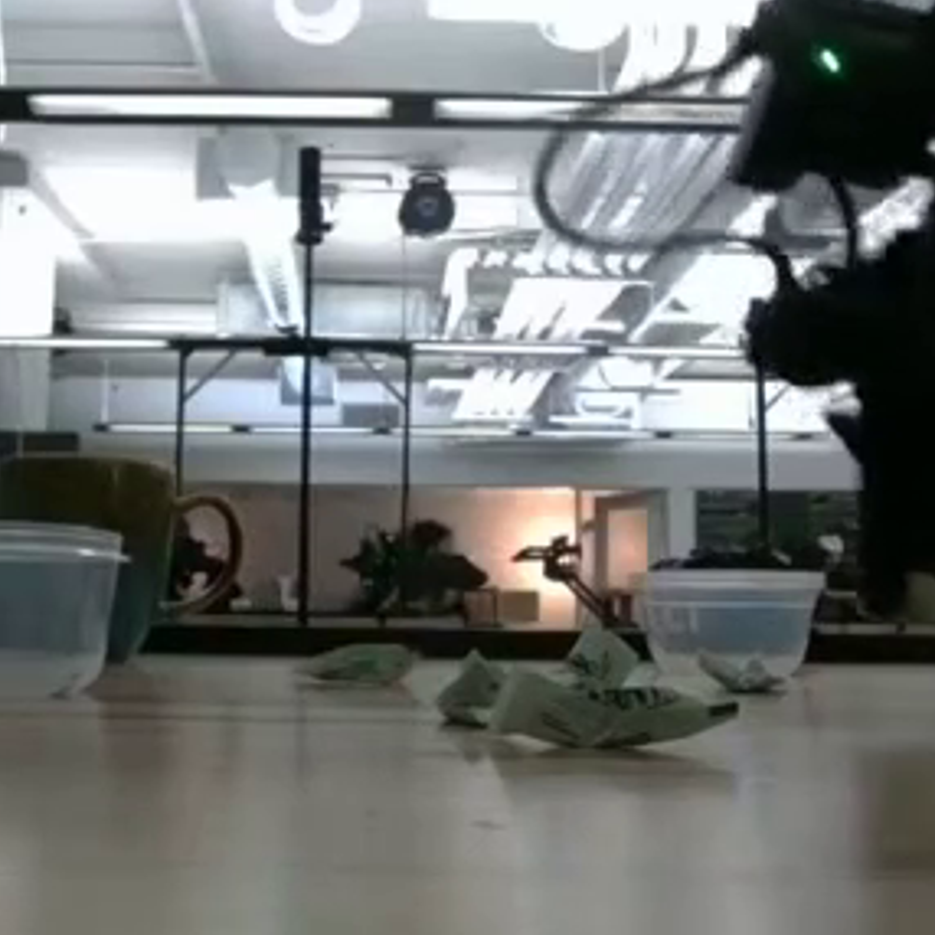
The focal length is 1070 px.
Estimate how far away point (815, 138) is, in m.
0.396
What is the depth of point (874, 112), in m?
0.385
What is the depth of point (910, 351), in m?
0.338
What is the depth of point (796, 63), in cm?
38.7
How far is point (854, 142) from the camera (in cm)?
39.3
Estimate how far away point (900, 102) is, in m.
0.382
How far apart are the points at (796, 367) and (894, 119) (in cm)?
10.7
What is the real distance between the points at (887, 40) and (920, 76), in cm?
1.9
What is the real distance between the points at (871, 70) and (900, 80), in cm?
1.1
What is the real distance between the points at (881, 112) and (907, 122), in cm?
1.0
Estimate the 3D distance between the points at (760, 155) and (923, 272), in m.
0.075
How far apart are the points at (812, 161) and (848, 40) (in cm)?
4.3
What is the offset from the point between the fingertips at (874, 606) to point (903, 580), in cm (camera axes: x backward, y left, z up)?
1.3, -0.5, 1.1
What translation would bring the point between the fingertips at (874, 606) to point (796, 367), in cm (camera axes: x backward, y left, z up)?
6.0, 5.5, 8.6
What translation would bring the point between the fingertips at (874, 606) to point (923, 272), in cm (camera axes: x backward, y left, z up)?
2.1, -0.8, 12.6
